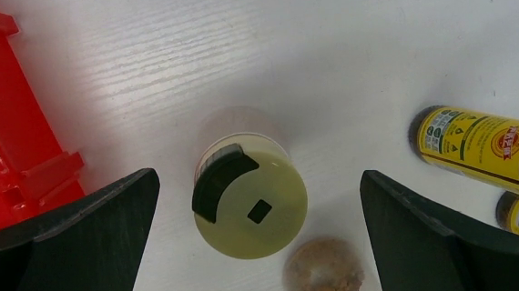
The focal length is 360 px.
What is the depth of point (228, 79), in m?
0.231
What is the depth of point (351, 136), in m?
0.250
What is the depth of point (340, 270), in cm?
26.0
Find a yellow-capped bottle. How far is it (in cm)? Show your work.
Position in the image: (250, 207)
Edges: (194, 183), (303, 183)
Size in the image = 303 − 194 = 109 px
Actual size ≈ 4.2 cm
Depth = focal length × actual size ÷ size in the image = 360 × 4.2 ÷ 109 = 13.9 cm
